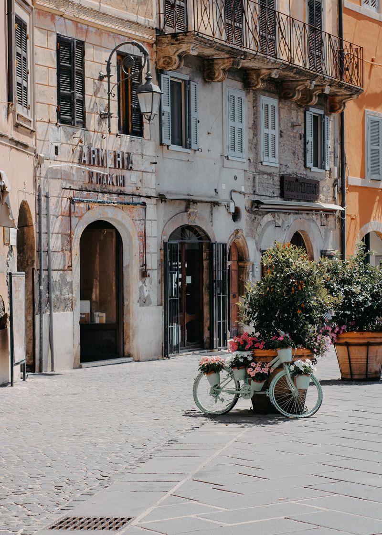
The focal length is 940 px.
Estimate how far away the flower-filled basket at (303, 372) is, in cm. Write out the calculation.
Opposite edges: (300, 359), (300, 390)
Physical size ≈ 32.9 cm
Apparent size = 390 − 359 = 31 px
Depth = focal length × physical size / apparent size = 940 × 32.9 / 31 = 997.6 cm
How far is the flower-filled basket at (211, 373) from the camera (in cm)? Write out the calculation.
Opposite edges: (211, 356), (212, 386)
Physical size ≈ 33.4 cm
Apparent size = √((212 − 211)² + (386 − 356)²) = 30 px
Depth = focal length × physical size / apparent size = 940 × 33.4 / 30 = 1046.5 cm
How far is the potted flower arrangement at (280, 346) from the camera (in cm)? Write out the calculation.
Opposite edges: (277, 331), (291, 361)
Physical size ≈ 36.0 cm
Apparent size = √((291 − 277)² + (361 − 331)²) = 33 px
Depth = focal length × physical size / apparent size = 940 × 36.0 / 33 = 1025.5 cm
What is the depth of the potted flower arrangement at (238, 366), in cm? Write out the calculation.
Opposite edges: (239, 351), (239, 381)
Physical size ≈ 31.9 cm
Apparent size = 381 − 351 = 30 px
Depth = focal length × physical size / apparent size = 940 × 31.9 / 30 = 999.5 cm
